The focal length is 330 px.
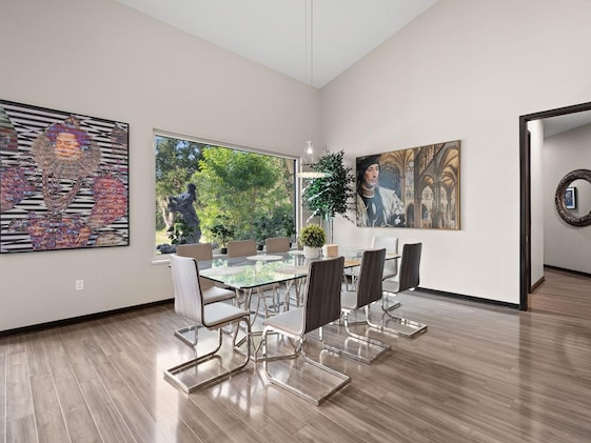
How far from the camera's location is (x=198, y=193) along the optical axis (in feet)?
16.2

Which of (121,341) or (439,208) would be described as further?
(439,208)

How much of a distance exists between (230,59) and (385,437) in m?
5.25

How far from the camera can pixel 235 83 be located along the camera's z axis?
17.1 feet

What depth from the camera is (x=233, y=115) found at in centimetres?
521

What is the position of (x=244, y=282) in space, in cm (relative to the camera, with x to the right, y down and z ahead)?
(-37, 45, 242)

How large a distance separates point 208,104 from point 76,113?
1712 millimetres

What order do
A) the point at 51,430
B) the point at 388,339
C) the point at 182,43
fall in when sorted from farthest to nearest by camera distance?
the point at 182,43, the point at 388,339, the point at 51,430

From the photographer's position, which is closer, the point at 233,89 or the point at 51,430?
the point at 51,430

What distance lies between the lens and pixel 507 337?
10.6 feet

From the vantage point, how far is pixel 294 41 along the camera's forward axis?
509 centimetres

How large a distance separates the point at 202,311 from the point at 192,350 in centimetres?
88

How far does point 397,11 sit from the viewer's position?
4753 millimetres

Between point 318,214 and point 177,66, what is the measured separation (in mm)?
3163

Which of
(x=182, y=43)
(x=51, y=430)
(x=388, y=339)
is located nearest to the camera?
(x=51, y=430)

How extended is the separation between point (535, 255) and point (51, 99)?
23.0 ft

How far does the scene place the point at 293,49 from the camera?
5.28 metres

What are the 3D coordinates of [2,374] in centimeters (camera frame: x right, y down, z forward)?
(-229, 120, 263)

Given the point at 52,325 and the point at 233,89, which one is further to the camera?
the point at 233,89

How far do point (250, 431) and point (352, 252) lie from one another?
2.44 metres

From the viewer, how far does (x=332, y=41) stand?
17.1ft

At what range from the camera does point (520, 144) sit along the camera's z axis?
13.2ft

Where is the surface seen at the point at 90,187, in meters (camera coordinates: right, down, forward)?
(-2.37, -0.39, 3.85)
